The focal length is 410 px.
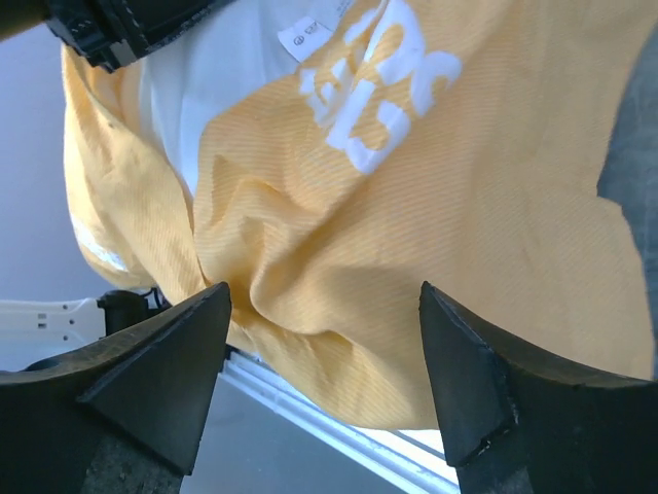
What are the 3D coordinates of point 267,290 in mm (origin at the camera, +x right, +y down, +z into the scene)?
(-28, 18, 163)

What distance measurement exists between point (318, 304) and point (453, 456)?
69mm

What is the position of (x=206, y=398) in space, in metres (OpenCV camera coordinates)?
(-0.041, 0.048, 0.125)

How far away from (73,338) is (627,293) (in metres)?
0.512

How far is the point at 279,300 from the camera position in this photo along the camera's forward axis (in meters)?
0.164

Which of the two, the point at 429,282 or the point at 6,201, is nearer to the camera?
the point at 429,282

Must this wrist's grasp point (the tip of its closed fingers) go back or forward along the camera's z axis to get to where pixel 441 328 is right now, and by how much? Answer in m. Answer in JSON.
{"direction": "back", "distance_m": 0.030}

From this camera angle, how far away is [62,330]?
0.439 meters

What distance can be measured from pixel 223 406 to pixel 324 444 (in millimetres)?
189

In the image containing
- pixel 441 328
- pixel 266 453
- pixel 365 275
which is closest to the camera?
pixel 441 328

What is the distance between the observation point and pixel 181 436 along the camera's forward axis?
106 millimetres

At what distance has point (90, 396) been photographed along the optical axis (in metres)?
0.068

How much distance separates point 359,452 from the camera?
379 mm

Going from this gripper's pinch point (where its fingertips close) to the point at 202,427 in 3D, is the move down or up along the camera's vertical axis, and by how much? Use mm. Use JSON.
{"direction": "down", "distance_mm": 37}

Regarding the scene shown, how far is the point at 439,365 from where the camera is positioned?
0.397 ft

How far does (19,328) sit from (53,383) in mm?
452

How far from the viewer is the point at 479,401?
3.43 inches

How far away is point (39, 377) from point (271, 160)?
110 mm

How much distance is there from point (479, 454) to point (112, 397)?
76 mm

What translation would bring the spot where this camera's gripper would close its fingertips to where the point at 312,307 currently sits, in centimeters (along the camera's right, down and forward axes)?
(-0.4, 0.5, 0.5)

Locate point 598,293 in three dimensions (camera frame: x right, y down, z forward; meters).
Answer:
(0.133, 0.025, 0.204)

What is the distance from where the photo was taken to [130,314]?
0.503 meters

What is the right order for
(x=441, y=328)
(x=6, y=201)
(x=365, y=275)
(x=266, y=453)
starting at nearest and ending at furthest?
(x=441, y=328) → (x=365, y=275) → (x=266, y=453) → (x=6, y=201)

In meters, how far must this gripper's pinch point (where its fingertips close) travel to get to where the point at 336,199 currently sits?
0.036

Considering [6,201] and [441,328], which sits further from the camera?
[6,201]

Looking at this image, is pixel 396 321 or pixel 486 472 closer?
pixel 486 472

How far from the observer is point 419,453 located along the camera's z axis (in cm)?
33.8
